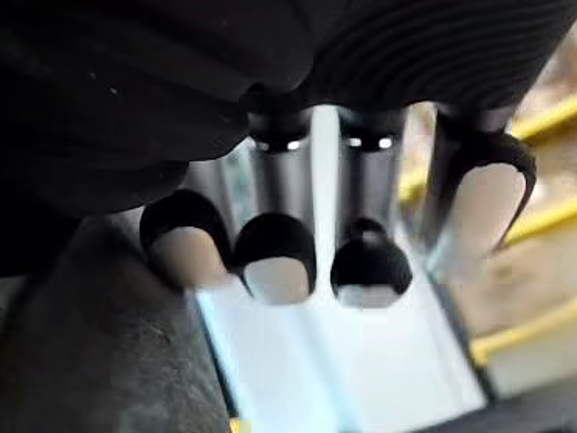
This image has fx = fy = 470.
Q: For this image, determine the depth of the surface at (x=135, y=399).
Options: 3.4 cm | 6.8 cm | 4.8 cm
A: 6.8 cm
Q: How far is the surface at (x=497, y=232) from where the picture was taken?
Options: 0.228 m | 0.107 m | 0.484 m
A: 0.107 m
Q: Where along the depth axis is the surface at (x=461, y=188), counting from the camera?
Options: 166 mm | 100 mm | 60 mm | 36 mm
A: 100 mm
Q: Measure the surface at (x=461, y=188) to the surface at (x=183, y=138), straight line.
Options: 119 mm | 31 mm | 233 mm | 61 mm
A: 61 mm
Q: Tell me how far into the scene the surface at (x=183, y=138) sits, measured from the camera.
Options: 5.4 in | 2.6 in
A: 2.6 in
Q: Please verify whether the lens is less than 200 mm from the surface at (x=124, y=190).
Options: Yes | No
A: Yes
